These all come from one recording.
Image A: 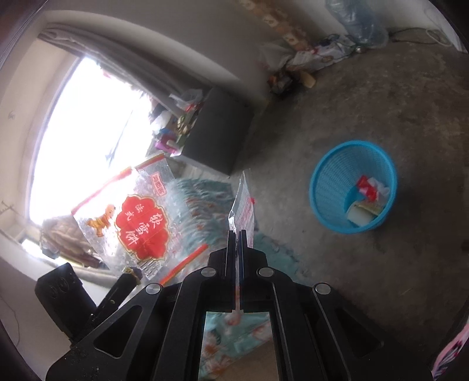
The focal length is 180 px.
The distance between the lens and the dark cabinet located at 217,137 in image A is 1.26 meters.
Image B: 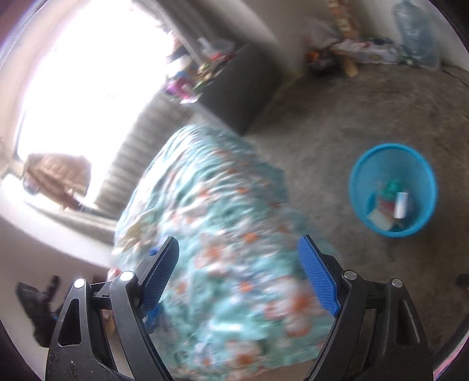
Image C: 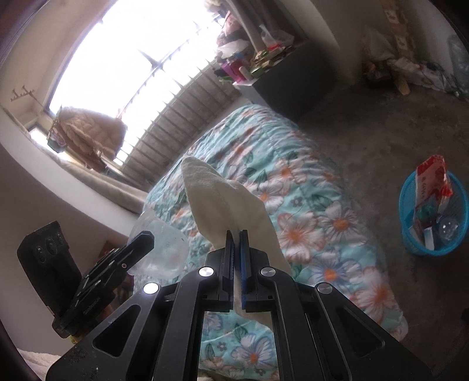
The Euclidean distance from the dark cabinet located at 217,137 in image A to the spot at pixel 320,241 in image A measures 0.98 meters.
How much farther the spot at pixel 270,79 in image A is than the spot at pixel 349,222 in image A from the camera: 0.61 meters.
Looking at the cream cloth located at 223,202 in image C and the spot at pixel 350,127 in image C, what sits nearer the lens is the cream cloth located at 223,202 in image C.
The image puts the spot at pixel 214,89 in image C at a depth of 2.12 meters.
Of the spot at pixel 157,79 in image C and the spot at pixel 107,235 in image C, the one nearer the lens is the spot at pixel 107,235 in image C.
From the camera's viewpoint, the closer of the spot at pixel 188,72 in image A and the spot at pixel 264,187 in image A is the spot at pixel 264,187 in image A.
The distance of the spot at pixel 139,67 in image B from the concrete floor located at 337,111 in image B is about 2.28 meters.
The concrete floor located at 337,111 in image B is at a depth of 0.80 meters.
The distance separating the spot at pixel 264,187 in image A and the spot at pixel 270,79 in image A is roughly 0.84 meters.
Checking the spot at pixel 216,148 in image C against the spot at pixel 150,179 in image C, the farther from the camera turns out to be the spot at pixel 150,179 in image C.
